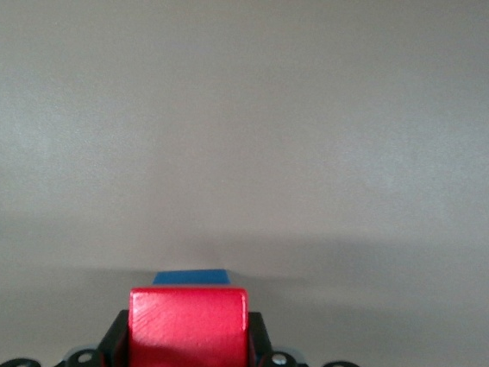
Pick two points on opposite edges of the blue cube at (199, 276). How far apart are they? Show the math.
Actual span ≈ 5.2 cm
Edges: (153, 278), (228, 276)
Span in the image = sqrt((228 - 153)^2 + (278 - 276)^2) = 75 px
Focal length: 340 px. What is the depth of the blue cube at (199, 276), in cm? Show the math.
Distance = focal length * actual span / span in the image = 340 * 5.2 / 75 = 23.6 cm
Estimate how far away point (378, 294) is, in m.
0.25
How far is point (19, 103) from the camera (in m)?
0.23
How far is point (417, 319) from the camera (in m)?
0.25
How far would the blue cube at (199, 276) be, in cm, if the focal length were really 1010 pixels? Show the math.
Distance = focal length * actual span / span in the image = 1010 * 5.2 / 75 = 70.0 cm
